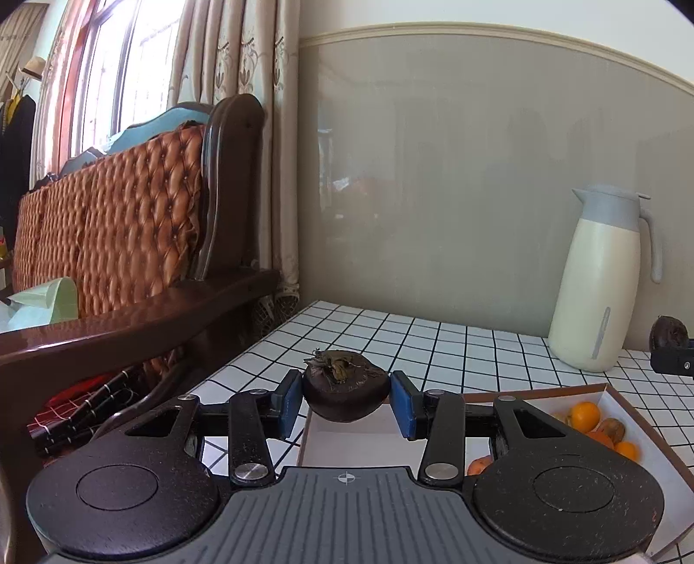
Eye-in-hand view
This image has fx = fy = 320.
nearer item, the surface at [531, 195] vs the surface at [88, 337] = the surface at [88, 337]
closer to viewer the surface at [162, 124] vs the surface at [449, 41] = the surface at [449, 41]
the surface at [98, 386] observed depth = 17.1in
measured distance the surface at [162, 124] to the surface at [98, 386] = 22.1in
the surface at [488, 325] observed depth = 22.2in
